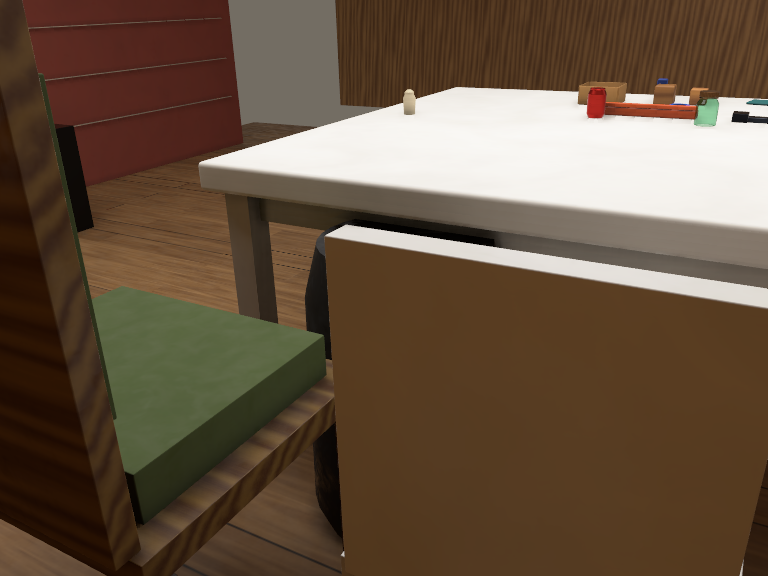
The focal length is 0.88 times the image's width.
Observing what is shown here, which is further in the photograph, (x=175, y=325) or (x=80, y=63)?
(x=80, y=63)

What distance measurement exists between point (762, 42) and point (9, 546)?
625.0 cm

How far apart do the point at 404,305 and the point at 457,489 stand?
20.1cm

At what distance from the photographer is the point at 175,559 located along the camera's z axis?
849 millimetres

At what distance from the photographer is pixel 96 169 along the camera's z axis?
4.59m

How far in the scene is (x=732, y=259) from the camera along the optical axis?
1081mm

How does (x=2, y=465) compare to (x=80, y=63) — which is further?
(x=80, y=63)

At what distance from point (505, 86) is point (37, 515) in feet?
21.53

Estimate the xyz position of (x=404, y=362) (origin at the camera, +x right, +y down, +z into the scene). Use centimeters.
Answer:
(2.0, 7.3, 65.9)

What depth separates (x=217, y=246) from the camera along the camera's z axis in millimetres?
3360

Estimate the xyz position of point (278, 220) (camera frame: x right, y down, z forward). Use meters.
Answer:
(-0.252, -0.161, 1.618)

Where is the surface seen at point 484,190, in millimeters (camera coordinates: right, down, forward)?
(190, -185, 1281)

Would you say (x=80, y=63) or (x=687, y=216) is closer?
(x=687, y=216)

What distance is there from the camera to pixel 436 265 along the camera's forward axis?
1.974 feet

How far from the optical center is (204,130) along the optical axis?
5.40 metres

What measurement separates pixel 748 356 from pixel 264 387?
0.71m

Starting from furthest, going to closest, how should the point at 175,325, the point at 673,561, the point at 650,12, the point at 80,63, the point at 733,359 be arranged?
the point at 650,12, the point at 80,63, the point at 175,325, the point at 673,561, the point at 733,359

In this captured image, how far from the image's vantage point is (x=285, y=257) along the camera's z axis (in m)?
3.19

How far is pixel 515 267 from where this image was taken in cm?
56.5

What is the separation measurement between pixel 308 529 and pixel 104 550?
813 millimetres

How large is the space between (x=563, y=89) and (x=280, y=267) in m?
4.45

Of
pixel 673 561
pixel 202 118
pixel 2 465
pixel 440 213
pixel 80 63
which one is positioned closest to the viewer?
pixel 673 561

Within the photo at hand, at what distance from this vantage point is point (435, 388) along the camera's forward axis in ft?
2.14
